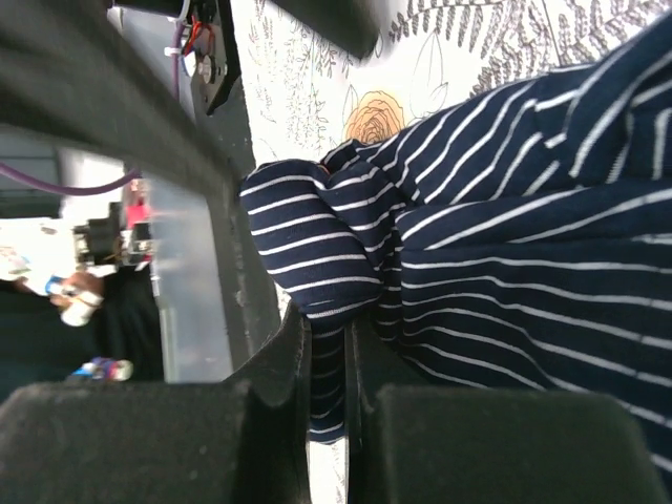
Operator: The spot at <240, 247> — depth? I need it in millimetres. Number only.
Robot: 299
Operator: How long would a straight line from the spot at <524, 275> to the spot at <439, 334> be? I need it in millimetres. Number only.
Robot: 30
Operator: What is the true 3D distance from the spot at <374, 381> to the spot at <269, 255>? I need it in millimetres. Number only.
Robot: 58
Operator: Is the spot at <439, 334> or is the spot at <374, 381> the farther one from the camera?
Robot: spot at <439, 334>
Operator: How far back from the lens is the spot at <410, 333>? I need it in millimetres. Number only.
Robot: 121
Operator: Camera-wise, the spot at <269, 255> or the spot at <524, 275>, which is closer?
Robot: spot at <524, 275>
